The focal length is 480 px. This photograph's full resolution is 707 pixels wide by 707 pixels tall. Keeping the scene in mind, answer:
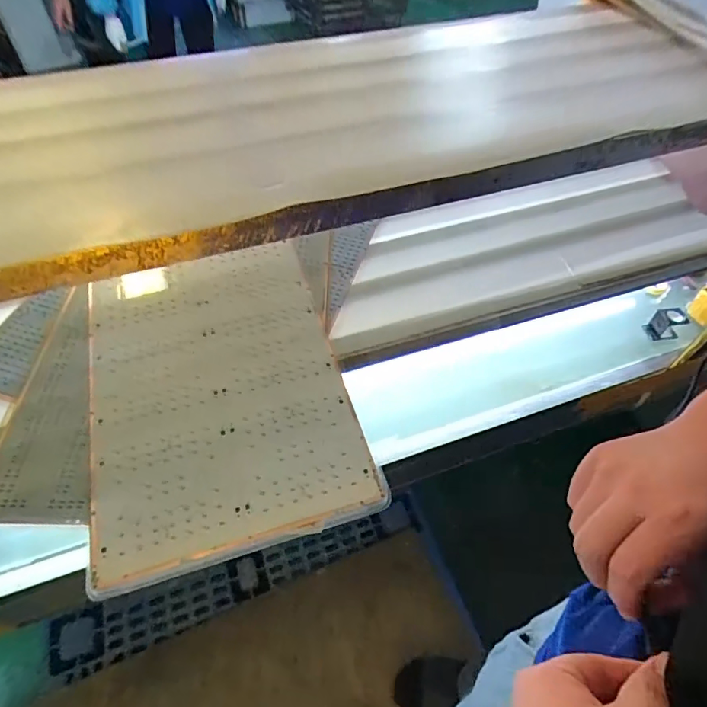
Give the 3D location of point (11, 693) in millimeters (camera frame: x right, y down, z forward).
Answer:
(-828, 822, 1148)

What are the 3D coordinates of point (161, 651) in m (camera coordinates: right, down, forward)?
(-0.420, 0.652, 1.041)

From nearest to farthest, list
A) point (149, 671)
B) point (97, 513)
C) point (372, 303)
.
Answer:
point (97, 513) → point (372, 303) → point (149, 671)

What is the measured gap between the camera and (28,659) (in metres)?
1.175

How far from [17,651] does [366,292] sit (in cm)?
132.3

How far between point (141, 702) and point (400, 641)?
0.578 meters

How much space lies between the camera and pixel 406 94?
49.7 centimetres

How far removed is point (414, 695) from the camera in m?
1.065

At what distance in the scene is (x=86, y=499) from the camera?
1.353ft

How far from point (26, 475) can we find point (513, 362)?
105.9 cm

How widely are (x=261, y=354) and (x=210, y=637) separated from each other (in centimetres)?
86.8

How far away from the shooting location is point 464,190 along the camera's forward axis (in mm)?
395

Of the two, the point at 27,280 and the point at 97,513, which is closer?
the point at 27,280

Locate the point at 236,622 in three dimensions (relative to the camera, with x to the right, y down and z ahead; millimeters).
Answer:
(-265, 609, 1074)

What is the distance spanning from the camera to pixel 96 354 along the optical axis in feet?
1.624

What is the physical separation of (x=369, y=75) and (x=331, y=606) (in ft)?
3.604

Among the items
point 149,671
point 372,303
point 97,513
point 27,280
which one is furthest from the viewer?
point 149,671

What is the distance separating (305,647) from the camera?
1.073 metres

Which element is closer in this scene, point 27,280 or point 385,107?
point 27,280

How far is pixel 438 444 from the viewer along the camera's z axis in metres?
0.784

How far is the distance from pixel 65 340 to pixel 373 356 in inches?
12.99

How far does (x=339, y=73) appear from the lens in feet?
1.556

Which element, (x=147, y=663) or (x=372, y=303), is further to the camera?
(x=147, y=663)
